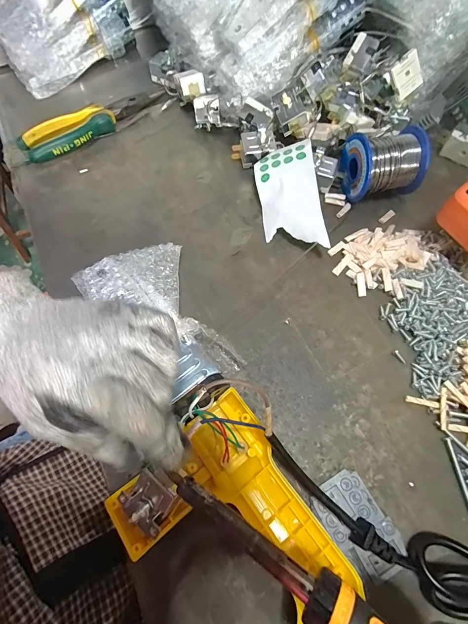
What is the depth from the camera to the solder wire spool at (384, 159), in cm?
31.7
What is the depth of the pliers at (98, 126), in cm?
37.6
